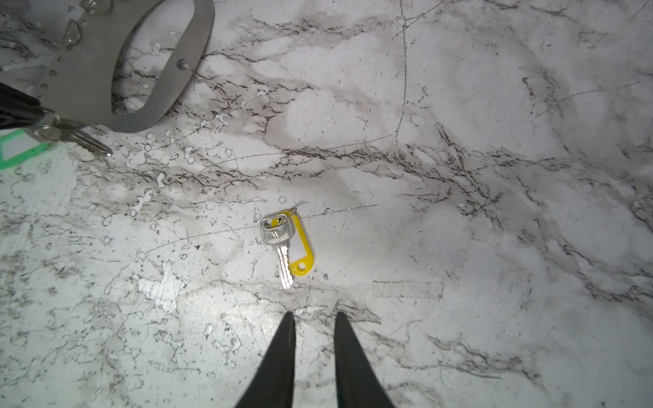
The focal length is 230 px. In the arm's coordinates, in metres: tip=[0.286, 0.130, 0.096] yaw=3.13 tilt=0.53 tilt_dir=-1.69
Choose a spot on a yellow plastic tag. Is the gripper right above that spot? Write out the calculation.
Yellow plastic tag: at (297, 249)
Going straight down, the gripper lands at: (307, 271)
Gap right in the image ≈ -0.008 m
Gap up in the image ≈ 0.016 m
Image right, in the arm's axes = (cos(yaw), sin(yaw)) = (cos(3.13), sin(3.13)) = (-1.000, 0.012)
Image up, in the arm's axes = (-sin(yaw), cos(yaw)) = (-0.012, -1.000)
Move = gap right · image right + gap up · image up = -0.008 · (-1.000, 0.012) + 0.016 · (-0.012, -1.000) = (0.008, -0.016) m
Target = tip + move = (0.286, 0.130) + (0.008, -0.016) = (0.294, 0.114) m
Length of the move = √(0.008² + (-0.016)²) = 0.018 m
Lined up (within 0.02 m)? 0.018 < 0.02, so yes
